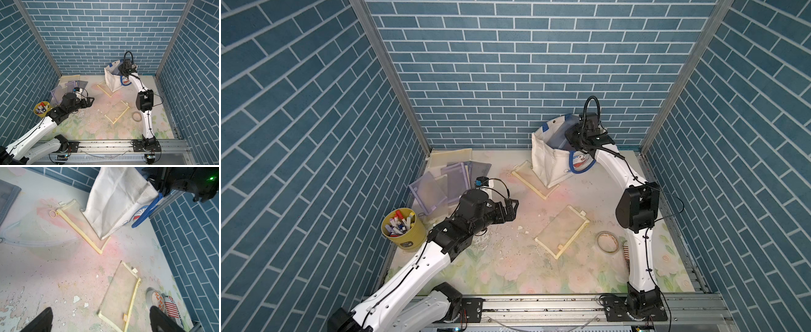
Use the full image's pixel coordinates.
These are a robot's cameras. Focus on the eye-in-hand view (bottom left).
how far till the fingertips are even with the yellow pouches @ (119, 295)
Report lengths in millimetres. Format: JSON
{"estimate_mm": 200}
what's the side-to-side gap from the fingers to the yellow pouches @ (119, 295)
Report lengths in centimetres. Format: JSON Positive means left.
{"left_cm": -6.8}
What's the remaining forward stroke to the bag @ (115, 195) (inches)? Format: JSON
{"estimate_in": 12.0}
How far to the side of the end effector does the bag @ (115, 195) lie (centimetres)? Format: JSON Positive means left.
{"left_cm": -4.7}
